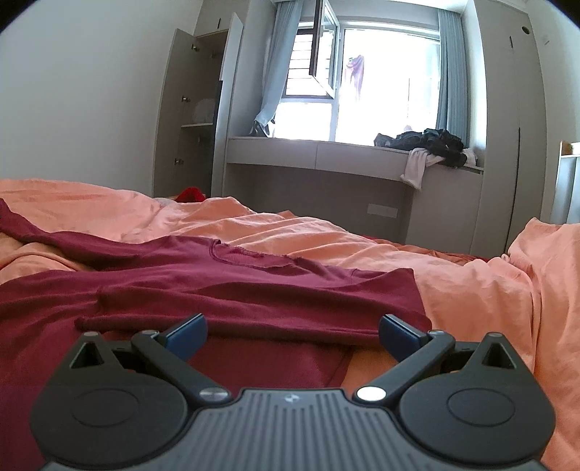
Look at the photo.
Of the surface at 111,196 and the surface at 485,164, the camera is farther from the surface at 485,164.
Between the surface at 86,305 and the surface at 439,83, the more distant from the lens is the surface at 439,83.
The distance between the lens and the surface at 337,140 is 2.30 m.
From the viewpoint of this photo, the surface at 251,204 is 2.32 m away.
The estimated depth of the surface at 418,51 from the camera is 1.94 m.
In the real scene, the surface at 418,51 and the surface at 111,196 are separated by 2.86 m, point to point.
